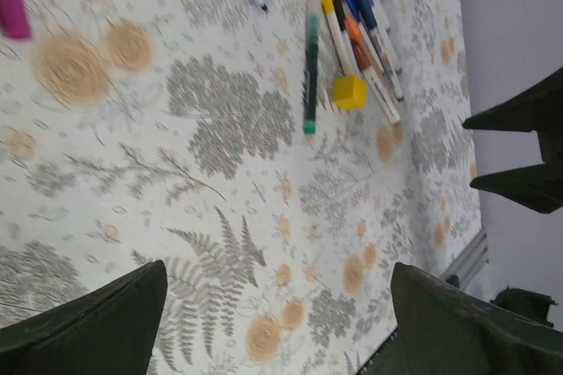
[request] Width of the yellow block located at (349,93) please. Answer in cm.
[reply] 3.4
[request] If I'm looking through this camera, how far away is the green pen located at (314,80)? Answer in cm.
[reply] 37.3
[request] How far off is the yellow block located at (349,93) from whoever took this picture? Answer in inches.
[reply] 15.6
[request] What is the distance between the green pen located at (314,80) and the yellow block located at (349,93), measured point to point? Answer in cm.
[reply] 4.4
